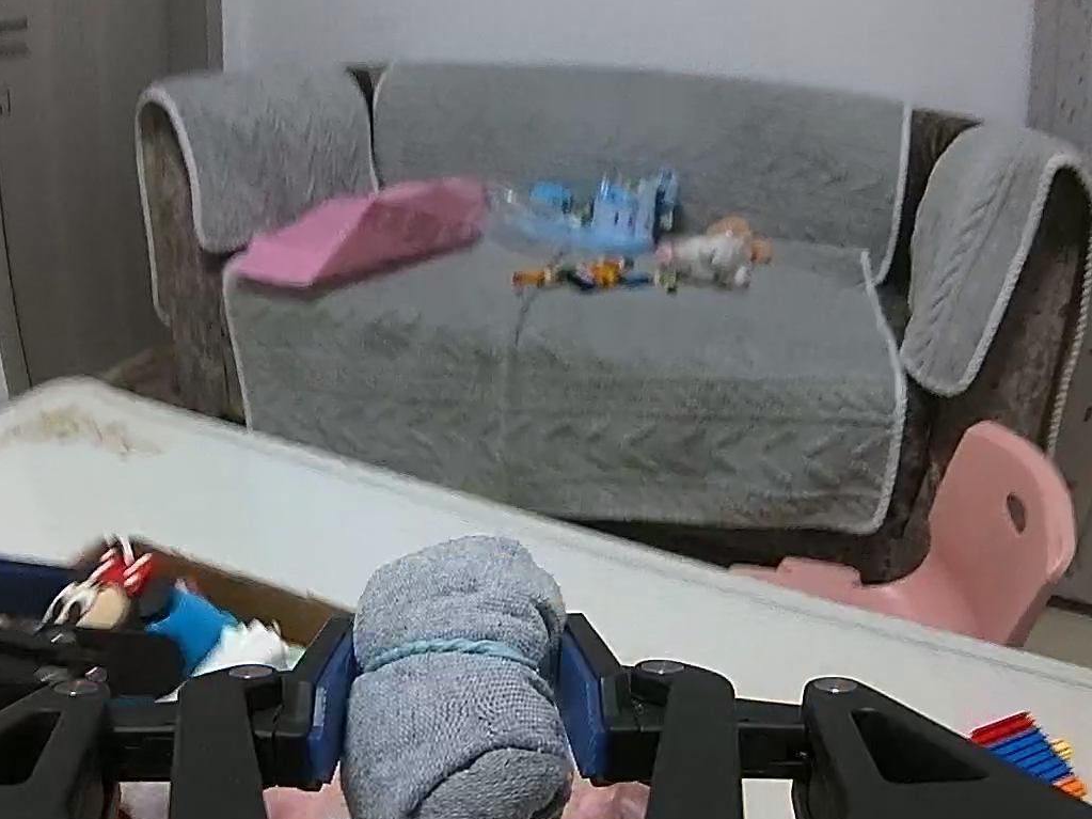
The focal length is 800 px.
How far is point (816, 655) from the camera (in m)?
0.40
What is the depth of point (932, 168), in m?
1.21
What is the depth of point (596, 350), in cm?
109.3
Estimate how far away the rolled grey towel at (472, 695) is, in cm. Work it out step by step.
Physical span ≈ 3.1 cm
Edge pixels: (351, 695), (556, 695)
Span in pixels = 556 − 351 = 205 px
Depth = focal length × physical span ÷ span in pixels = 800 × 3.1 ÷ 205 = 12.1 cm
